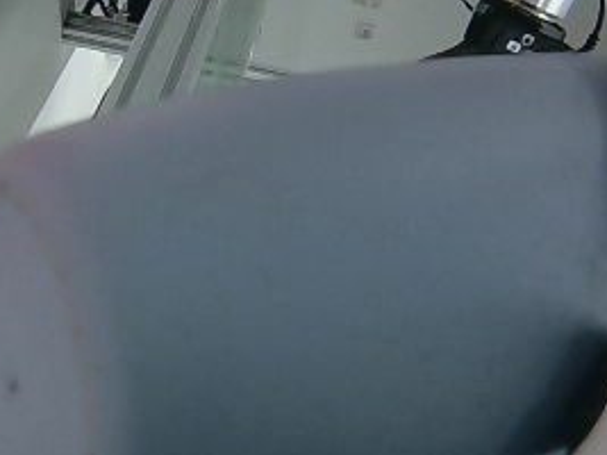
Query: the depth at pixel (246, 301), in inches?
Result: 4.1 inches
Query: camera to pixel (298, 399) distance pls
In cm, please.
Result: 10.3 centimeters
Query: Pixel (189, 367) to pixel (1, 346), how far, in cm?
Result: 2.6 centimeters
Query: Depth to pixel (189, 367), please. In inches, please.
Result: 3.9 inches
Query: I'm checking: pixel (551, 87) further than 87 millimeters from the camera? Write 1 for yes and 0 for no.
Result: 1
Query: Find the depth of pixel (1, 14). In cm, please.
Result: 91.4 centimeters
